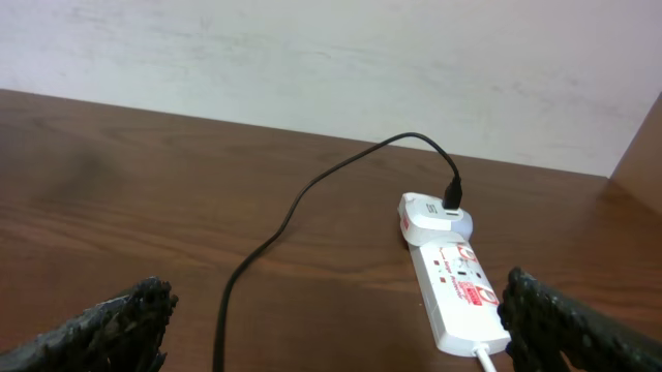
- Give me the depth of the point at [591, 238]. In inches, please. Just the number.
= 17.6
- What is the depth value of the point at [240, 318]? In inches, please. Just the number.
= 10.8
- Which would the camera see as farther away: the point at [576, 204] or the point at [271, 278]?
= point at [576, 204]
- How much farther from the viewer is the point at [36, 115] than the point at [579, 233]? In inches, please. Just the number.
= 3.2
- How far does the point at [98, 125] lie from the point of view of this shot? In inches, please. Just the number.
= 21.0
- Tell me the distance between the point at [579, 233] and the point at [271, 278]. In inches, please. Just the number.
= 16.6
